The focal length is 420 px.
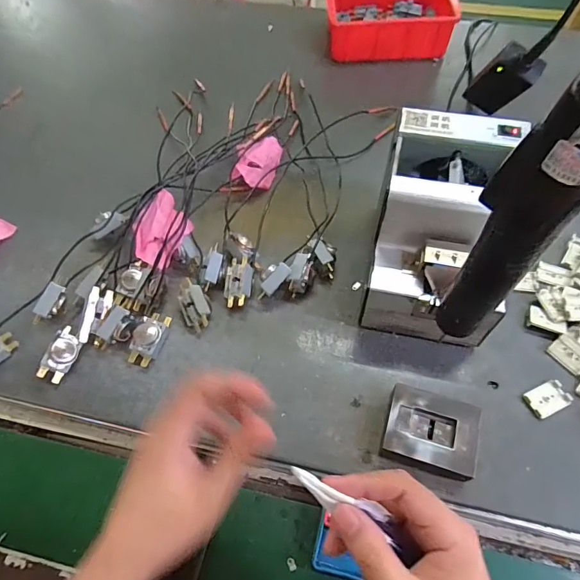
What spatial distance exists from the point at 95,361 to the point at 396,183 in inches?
13.77

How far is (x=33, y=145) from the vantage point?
25.69 inches

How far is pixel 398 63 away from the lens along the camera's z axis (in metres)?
0.72

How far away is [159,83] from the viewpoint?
0.85 meters

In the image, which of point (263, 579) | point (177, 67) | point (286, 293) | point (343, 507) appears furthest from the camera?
point (177, 67)

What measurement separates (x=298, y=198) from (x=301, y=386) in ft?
0.80

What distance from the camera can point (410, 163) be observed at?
428 millimetres

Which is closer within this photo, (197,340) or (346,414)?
(346,414)

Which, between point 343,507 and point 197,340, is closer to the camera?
point 343,507

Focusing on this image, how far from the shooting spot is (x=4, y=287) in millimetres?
494

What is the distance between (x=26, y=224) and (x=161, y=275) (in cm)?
34.6

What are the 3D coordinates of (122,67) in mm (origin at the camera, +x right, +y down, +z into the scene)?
(-324, -427, 829)

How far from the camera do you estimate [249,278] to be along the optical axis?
0.47m

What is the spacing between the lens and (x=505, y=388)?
1.368 feet

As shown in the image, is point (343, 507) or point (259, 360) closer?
point (343, 507)

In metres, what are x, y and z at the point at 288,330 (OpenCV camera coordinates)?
(-0.002, 0.046, 0.459)

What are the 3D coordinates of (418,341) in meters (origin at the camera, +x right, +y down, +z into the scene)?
(0.138, 0.056, 0.449)

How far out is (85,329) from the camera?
0.44 m

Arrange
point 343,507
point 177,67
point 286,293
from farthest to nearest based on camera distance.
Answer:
point 177,67, point 286,293, point 343,507

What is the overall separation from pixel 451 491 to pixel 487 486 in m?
0.03

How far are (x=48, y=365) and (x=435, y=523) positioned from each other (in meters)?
0.38

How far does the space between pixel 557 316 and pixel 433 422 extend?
18.5cm

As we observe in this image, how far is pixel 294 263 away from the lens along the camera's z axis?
469 millimetres
